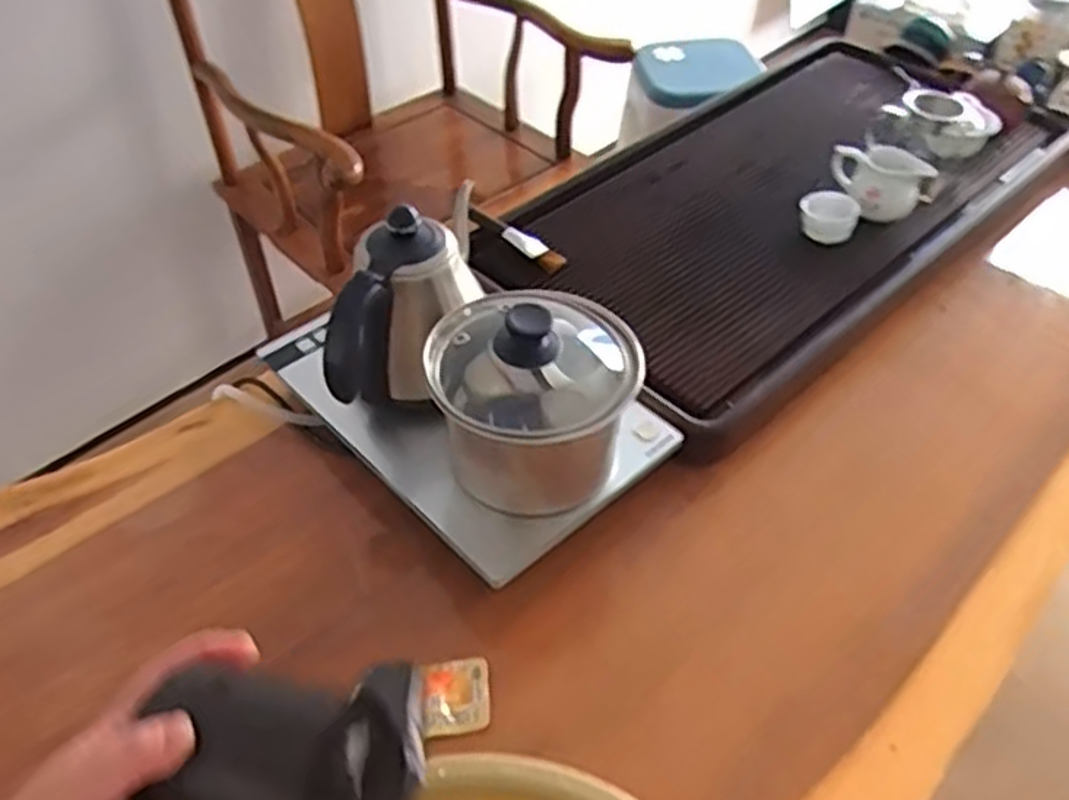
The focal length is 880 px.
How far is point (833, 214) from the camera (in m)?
0.990
